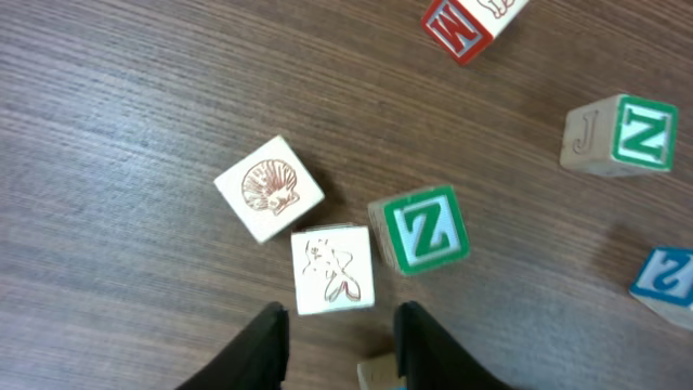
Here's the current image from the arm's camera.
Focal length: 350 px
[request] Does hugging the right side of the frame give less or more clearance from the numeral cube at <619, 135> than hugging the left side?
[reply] less
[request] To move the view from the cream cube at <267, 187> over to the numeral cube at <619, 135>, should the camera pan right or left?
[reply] right
